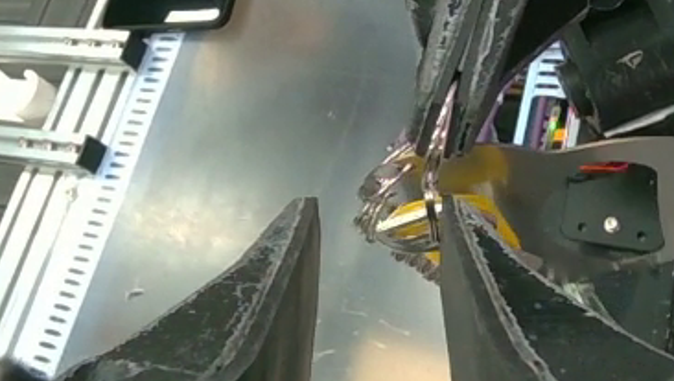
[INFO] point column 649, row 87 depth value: 44.0cm.
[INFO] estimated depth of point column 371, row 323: 59.0cm.
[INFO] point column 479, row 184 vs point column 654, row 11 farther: Point column 654, row 11.
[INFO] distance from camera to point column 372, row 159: 63.6cm.
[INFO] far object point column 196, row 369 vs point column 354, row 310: Point column 354, row 310.
